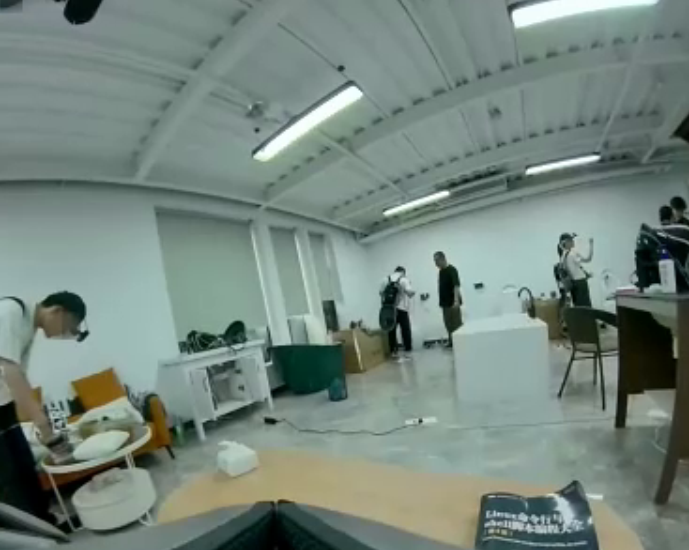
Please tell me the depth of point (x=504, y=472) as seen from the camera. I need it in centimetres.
110.4 centimetres
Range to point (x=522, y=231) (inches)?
193.9 inches
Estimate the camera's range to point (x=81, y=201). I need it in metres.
2.091 metres
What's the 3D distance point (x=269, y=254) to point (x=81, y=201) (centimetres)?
249.7 centimetres
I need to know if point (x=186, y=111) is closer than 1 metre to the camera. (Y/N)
N
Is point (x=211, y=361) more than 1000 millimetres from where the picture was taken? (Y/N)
Y
